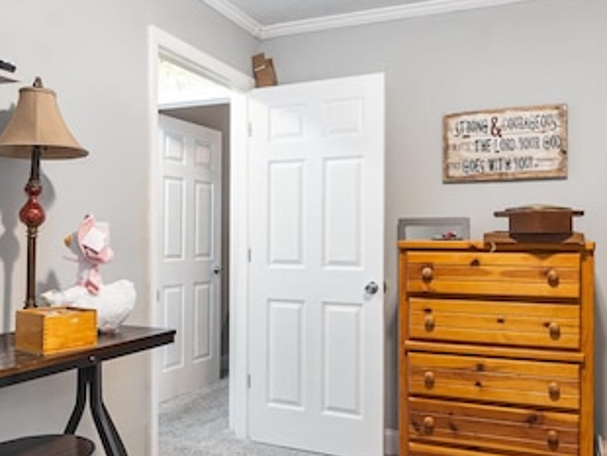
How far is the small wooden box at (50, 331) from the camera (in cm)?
183.8
